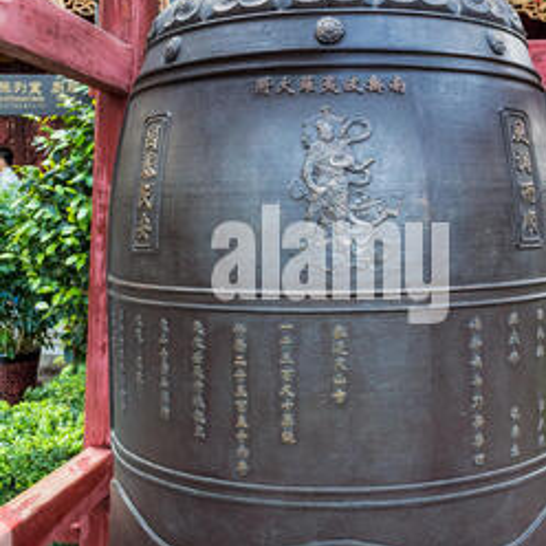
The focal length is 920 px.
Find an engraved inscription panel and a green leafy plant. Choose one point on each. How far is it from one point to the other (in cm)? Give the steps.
Engraved inscription panel: at (522, 179), depth ≈ 215.9 cm
Green leafy plant: at (60, 221), depth ≈ 496.9 cm
Gap across the image ≈ 191.2 cm
Depth gap = 496.9 - 215.9 = 281.0 cm
Total distance = sqrt(gap across the image^2 + depth gap^2) = sqrt(191.2^2 + 281.0^2) = 339.9 cm
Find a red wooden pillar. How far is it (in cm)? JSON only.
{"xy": [130, 27], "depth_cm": 317.9}
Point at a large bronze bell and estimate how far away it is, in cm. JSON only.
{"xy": [340, 311], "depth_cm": 196.3}
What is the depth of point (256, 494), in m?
2.035
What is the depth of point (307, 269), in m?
1.954
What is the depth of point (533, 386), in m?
2.178
